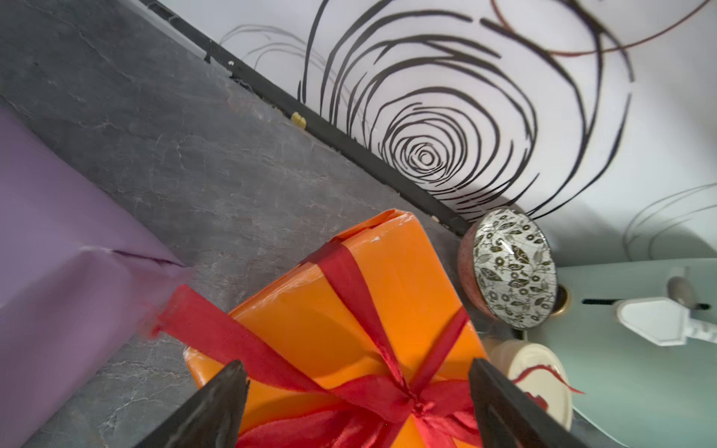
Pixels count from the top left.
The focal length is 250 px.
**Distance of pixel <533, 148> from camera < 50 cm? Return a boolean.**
True

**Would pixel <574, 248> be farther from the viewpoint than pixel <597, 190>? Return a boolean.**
True

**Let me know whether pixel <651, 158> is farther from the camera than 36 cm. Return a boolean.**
False

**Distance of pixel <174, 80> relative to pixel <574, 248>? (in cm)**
47.9

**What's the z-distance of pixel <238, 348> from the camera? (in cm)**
11.0

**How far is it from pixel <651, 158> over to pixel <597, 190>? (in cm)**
4.6

